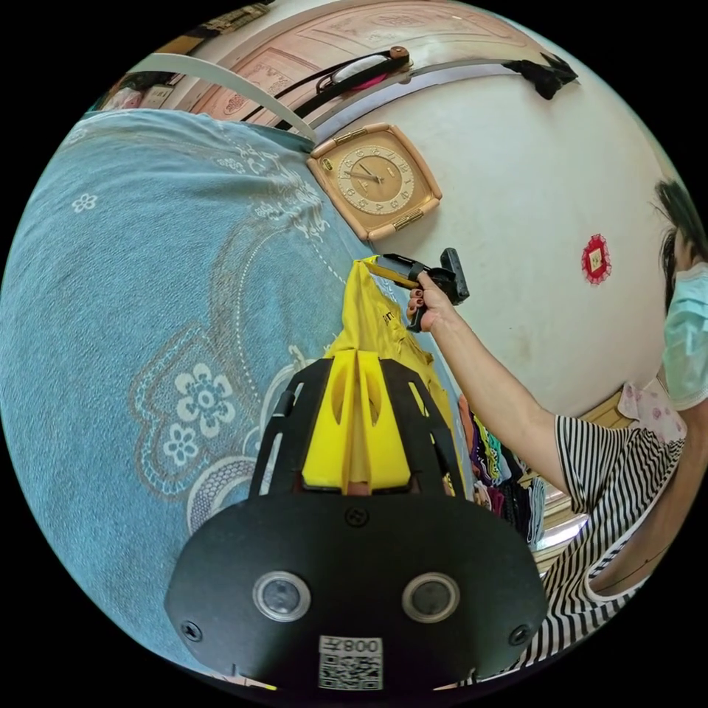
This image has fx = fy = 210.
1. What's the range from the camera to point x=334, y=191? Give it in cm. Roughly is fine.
~63 centimetres
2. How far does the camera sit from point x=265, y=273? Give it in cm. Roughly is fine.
~23 centimetres
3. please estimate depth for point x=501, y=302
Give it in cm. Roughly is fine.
~97 centimetres
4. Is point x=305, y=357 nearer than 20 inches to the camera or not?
yes
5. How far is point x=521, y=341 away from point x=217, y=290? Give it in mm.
~1503 millimetres
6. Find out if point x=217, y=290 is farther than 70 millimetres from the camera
yes
